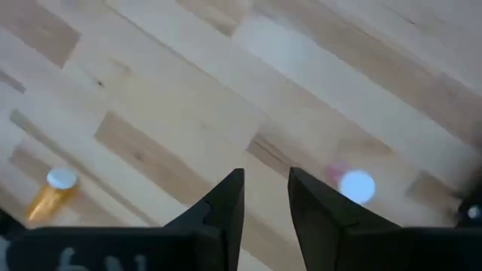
Depth-wise, along the approach, the white cap at [62, 176] lies in front of the fingers by 14.1 centimetres.
The arm's lateral step to align the jaws with the orange bottle is 22.4 centimetres left.
According to the wrist camera, the orange bottle sits relative to the claw's center line at 9.9 centimetres down.
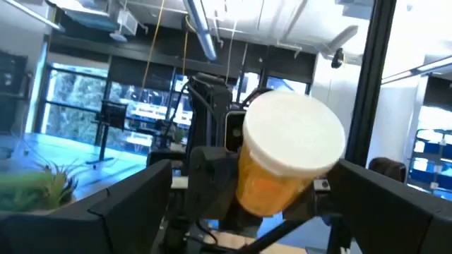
The arm's lateral step to align the jaws with the white cap is 1.4 centimetres right.
According to the wrist camera, the white cap sits relative to the claw's center line at 2.1 centimetres up.
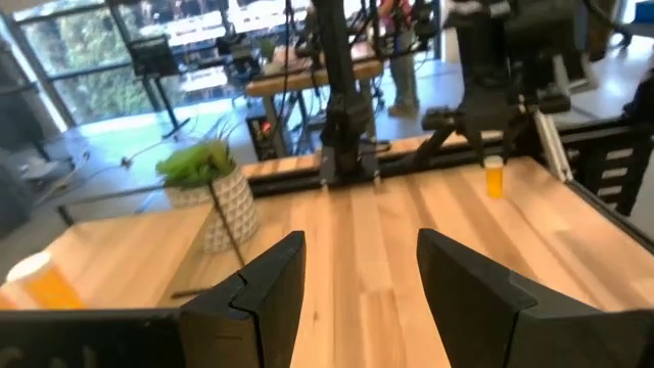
The arm's lateral step to align the jaws with the white cap at [31, 266] is 23.4 centimetres left.
According to the wrist camera, the white cap at [31, 266] sits relative to the claw's center line at 8.4 centimetres down.
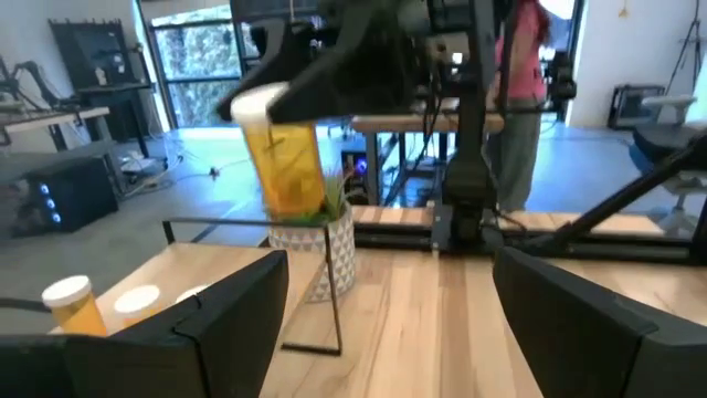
The arm's lateral step to align the jaws with the black frame rail at [333, 352] is 4.1 centimetres left.
According to the wrist camera, the white cap at [70, 289] sits relative to the claw's center line at 8.5 centimetres down.
